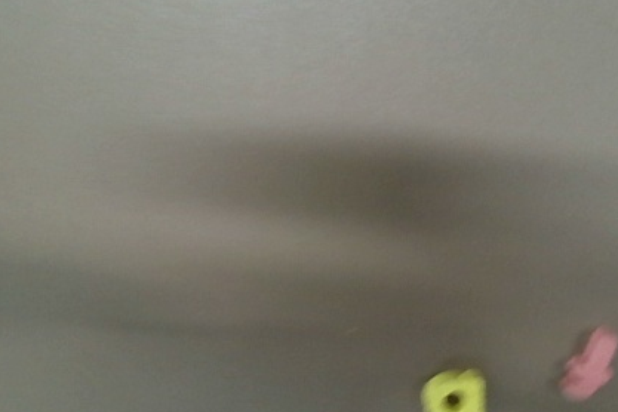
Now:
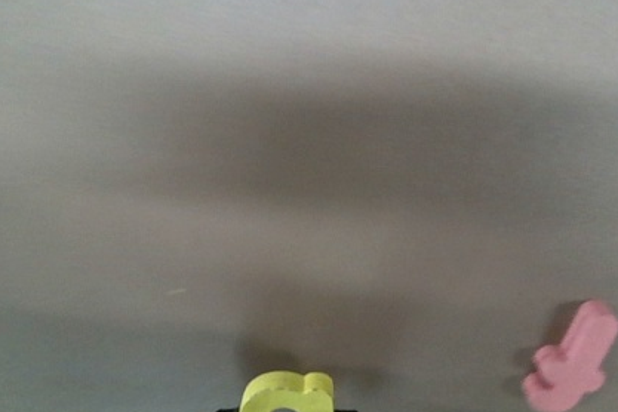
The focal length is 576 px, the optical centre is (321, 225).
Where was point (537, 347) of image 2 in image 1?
[569, 357]
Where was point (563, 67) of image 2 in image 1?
[575, 195]
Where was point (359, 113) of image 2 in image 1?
[462, 224]
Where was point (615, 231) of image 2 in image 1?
[611, 284]
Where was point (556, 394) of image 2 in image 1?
[583, 386]
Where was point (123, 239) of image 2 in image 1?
[322, 300]
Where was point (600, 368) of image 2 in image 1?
[609, 368]
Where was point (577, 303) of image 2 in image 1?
[592, 328]
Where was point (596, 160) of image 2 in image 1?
[597, 244]
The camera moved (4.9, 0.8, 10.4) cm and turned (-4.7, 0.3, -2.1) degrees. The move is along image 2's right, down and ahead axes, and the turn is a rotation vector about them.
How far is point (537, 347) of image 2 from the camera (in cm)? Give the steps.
In image 1: (569, 357)
Lens distortion: small
Without the rotation = (569, 357) rotated by (4.7, -0.3, 2.1) degrees = (558, 317)
Disparity in y = 317 - 347 = -30 px
Pixels from centre = 317 - 225 = 92 px
Depth = (focal length * move down - pixels from centre * move ahead) / disparity = (576 * 0.8 - 92 * 10.4) / (-30) = (460.8 - 956.8) / (-30) = -496 / (-30) = 16.5 cm
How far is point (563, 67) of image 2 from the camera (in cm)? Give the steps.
In image 1: (575, 195)
Lens distortion: small
Without the rotation = (575, 195) rotated by (4.7, -0.3, 2.1) degrees = (575, 157)
Disparity in y = 157 - 67 = 90 px
Pixels from centre = 157 - 225 = -68 px
Depth = (focal length * move down - pixels from centre * move ahead) / disparity = (576 * 0.8 - (-68) * 10.4) / 90 = (460.8 - (-707.2)) / 90 = 1168 / 90 = 13.0 cm
